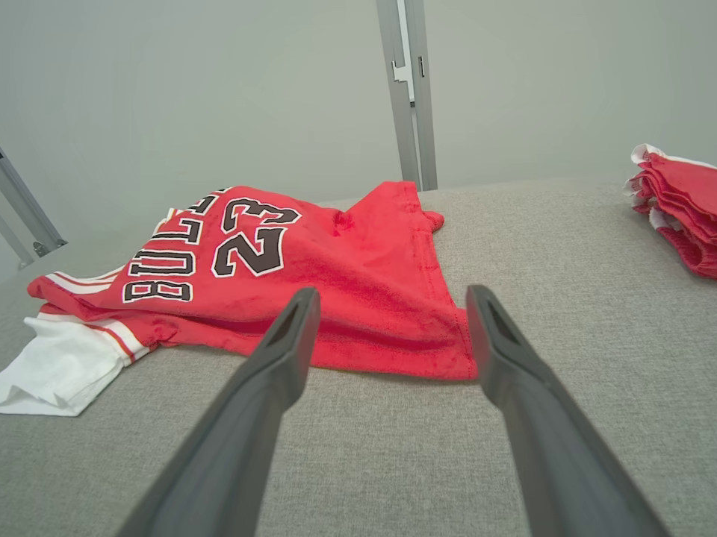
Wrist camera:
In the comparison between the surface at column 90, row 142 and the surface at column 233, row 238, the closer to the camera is the surface at column 233, row 238.
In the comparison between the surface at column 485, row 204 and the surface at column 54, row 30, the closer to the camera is the surface at column 485, row 204.
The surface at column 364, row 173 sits 81 cm from the camera.
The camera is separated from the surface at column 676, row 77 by 61 cm.
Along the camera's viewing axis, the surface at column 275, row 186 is 86 cm out.
